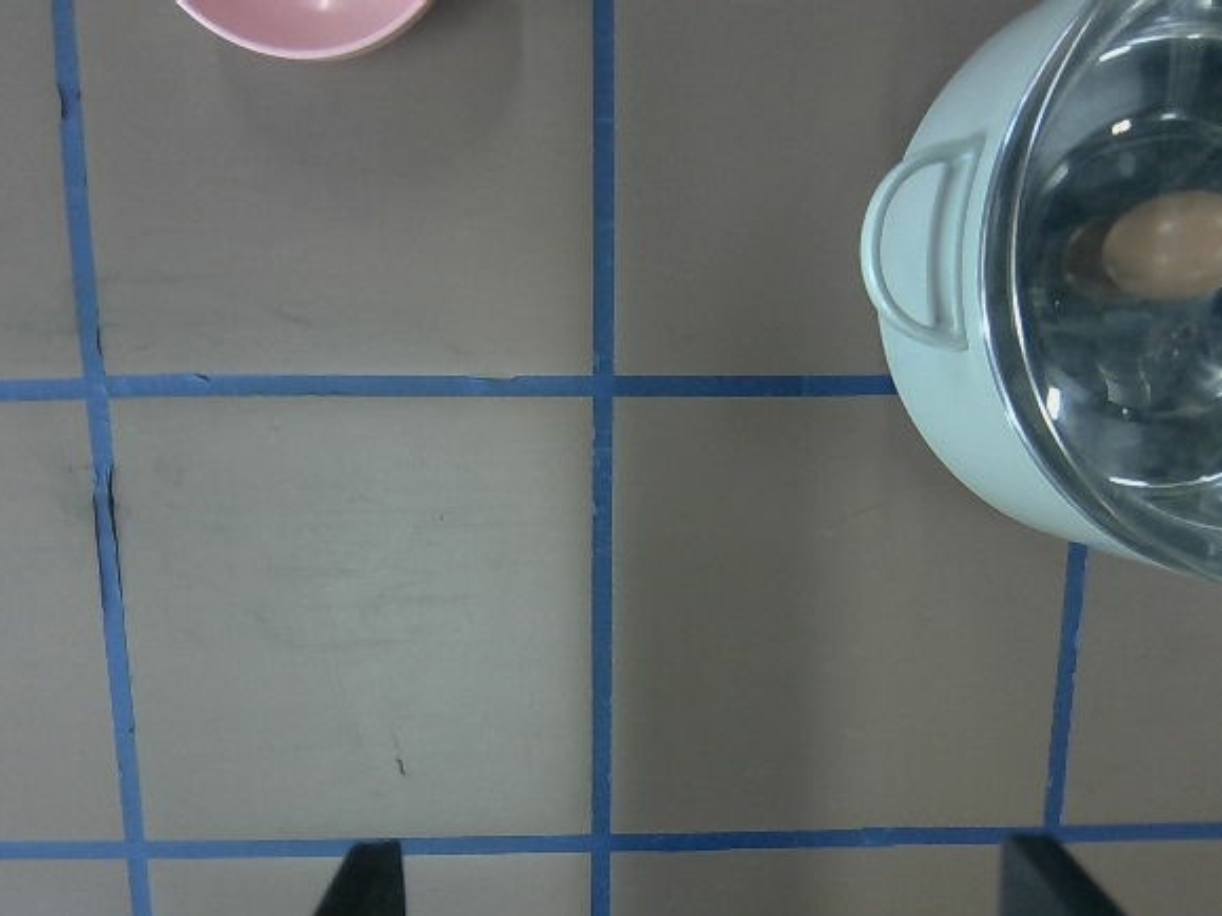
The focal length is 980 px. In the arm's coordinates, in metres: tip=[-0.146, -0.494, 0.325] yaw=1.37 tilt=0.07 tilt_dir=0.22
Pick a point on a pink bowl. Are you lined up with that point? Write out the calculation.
Pink bowl: at (328, 36)
Going straight down, the gripper lands at: (625, 518)
Gap right in the picture: about -0.124 m
Gap up in the picture: about 0.215 m
Picture right, in the arm's axes = (cos(yaw), sin(yaw)) = (cos(1.37), sin(1.37)) = (0.199, 0.980)
Picture up, in the arm's axes = (-sin(yaw), cos(yaw)) = (-0.980, 0.199)
Move = gap right * picture right + gap up * picture up = -0.124 * (0.199, 0.980) + 0.215 * (-0.980, 0.199) = (-0.235, -0.079) m
Target = tip + move = (-0.146, -0.494) + (-0.235, -0.079) = (-0.381, -0.573) m
Distance to move = sqrt((-0.235)^2 + (-0.079)^2) = 0.248 m
Lined up (within 0.02 m)? 0.248 >= 0.02, so no
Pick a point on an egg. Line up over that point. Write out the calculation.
Egg: at (1182, 243)
Going straight down, the gripper lands at: (625, 518)
Gap right in the picture: about 0.222 m
Gap up in the picture: about 0.123 m
Picture right, in the arm's axes = (cos(yaw), sin(yaw)) = (cos(1.37), sin(1.37)) = (0.199, 0.980)
Picture up, in the arm's axes = (-sin(yaw), cos(yaw)) = (-0.980, 0.199)
Move = gap right * picture right + gap up * picture up = 0.222 * (0.199, 0.980) + 0.123 * (-0.980, 0.199) = (-0.076, 0.242) m
Target = tip + move = (-0.146, -0.494) + (-0.076, 0.242) = (-0.222, -0.252) m
Distance to move = sqrt((-0.076)^2 + 0.242^2) = 0.254 m
Lined up to begin with (within 0.02 m)? 0.254 >= 0.02, so no
